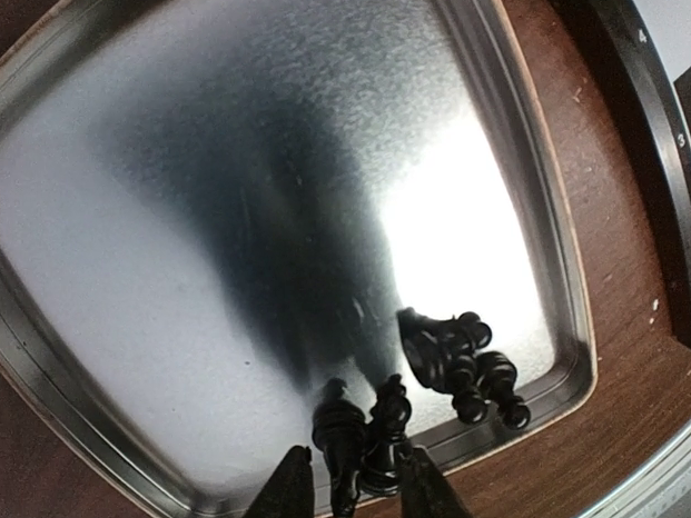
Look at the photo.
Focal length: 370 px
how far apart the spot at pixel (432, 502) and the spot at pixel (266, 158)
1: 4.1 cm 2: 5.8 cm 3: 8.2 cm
3
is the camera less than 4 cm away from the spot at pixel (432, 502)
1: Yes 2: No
2
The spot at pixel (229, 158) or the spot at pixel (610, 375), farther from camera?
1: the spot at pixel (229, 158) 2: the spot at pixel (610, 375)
2
